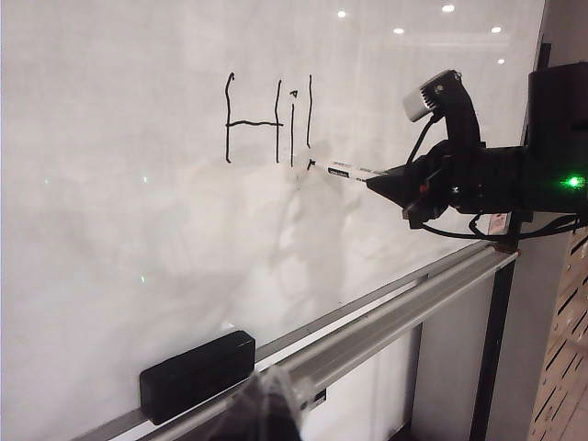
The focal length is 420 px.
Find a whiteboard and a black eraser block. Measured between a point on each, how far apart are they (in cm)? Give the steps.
Whiteboard: at (145, 245), depth ≈ 37.6 cm
Black eraser block: at (178, 383), depth ≈ 41.0 cm
Gap across the image ≈ 13.8 cm
Depth gap = 41.0 − 37.6 = 3.4 cm
Total distance = √(gap across the image² + depth gap²) = √(13.8² + 3.4²) = 14.2 cm
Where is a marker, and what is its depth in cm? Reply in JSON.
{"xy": [340, 169], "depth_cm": 48.6}
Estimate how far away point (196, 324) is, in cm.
44.1
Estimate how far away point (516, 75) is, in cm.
88.6
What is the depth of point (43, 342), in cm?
33.5
